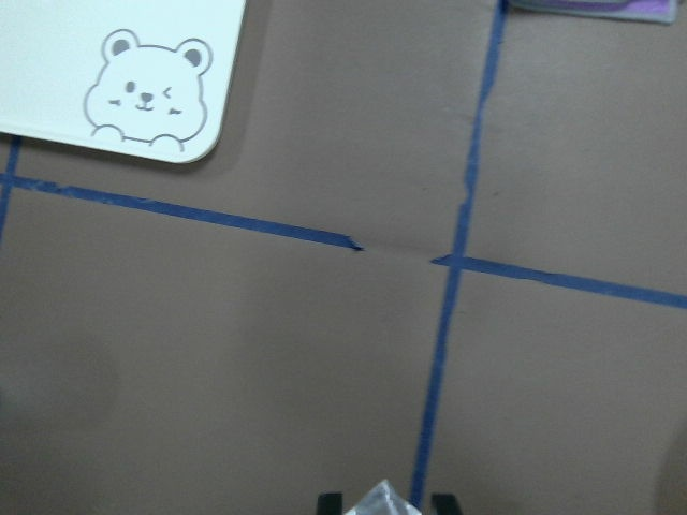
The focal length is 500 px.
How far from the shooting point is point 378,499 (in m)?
0.221

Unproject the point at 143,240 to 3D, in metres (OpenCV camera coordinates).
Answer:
(-0.169, -0.013, 0.418)

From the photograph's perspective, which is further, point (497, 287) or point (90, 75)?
point (90, 75)

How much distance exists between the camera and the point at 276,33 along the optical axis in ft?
1.361

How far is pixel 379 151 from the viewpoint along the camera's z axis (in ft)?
1.302

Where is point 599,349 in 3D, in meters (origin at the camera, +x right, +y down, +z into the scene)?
(0.188, 0.069, 0.366)

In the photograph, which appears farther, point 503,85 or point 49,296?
point 49,296

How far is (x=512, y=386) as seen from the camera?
0.372 metres

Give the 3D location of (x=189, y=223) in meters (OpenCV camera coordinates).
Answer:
(-0.129, -0.027, 0.413)

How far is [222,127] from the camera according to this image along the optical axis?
1.361 ft

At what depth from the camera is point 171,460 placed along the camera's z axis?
1.316 feet

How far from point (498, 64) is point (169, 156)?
0.277m

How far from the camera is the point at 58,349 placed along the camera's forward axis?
0.421 m

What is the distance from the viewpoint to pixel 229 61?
0.416 metres

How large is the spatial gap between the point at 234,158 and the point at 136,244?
0.110 meters

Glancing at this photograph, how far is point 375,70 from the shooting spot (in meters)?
0.402

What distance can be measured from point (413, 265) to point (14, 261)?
1.131 feet

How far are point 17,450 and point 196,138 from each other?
0.305 metres

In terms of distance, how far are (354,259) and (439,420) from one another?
0.139m

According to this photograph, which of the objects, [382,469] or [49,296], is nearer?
[382,469]

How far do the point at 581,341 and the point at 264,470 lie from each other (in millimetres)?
262
